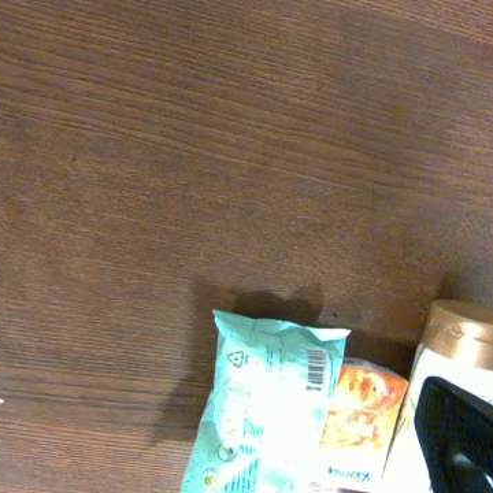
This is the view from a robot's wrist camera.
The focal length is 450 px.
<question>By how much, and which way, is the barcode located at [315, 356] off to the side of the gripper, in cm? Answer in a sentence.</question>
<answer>Measured left/right from the fingertips, the barcode located at [315, 356] sits 6.6 centimeters right.</answer>
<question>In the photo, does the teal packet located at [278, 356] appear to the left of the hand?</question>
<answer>no</answer>
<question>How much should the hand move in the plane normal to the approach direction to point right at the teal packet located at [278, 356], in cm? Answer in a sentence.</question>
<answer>The alignment correction needed for the teal packet located at [278, 356] in the end effector's frame is 4.4 centimeters right and 9.1 centimeters down.</answer>
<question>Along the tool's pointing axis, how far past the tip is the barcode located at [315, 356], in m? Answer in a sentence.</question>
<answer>Looking down the gripper's axis, the fingertips are behind the barcode located at [315, 356] by 0.129 meters.</answer>
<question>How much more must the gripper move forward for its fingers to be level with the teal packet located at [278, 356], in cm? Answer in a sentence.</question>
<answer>Along the tool axis, the teal packet located at [278, 356] sits beyond the tool tip by 12.5 centimeters.</answer>
